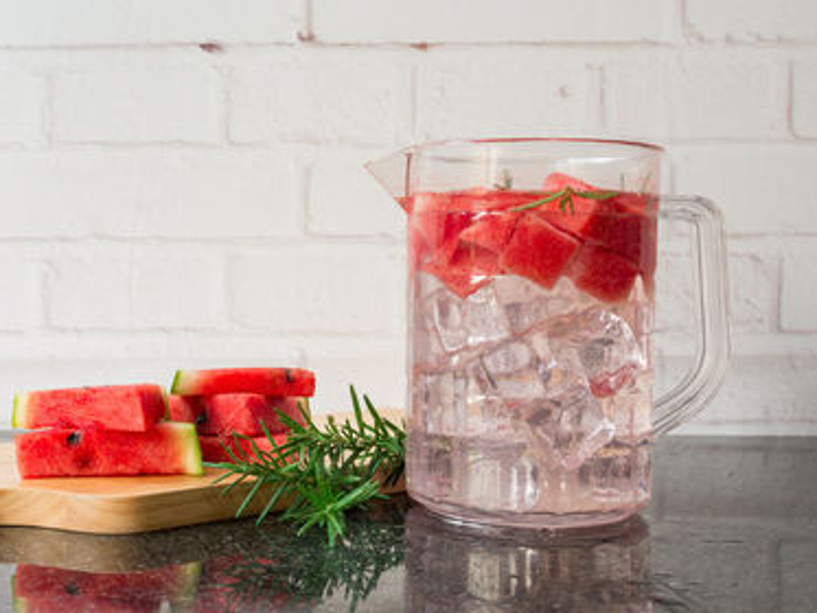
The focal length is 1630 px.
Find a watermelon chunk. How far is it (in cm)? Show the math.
Location: (108, 452)
Opposite edges: (16, 454), (200, 449)
Size in the image = √((200 - 16)² + (454 - 449)²) = 184 px
True size ≈ 10.1 cm
Depth = focal length × true size / size in the image = 1630 × 10.1 / 184 = 89.5 cm
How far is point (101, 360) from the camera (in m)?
1.266
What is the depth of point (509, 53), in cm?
123.7
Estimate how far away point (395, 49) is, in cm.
124.2
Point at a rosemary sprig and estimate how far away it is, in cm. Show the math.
Location: (320, 467)
Opposite edges: (224, 491), (404, 445)
Size in the image = √((404 - 224)² + (491 - 445)²) = 186 px
True size ≈ 10.2 cm
Depth = focal length × true size / size in the image = 1630 × 10.2 / 186 = 89.4 cm
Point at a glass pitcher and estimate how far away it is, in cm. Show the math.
Location: (542, 327)
Opposite edges: (542, 139), (542, 524)
Size in the image = 524 - 139 = 385 px
True size ≈ 19.4 cm
Depth = focal length × true size / size in the image = 1630 × 19.4 / 385 = 82.1 cm
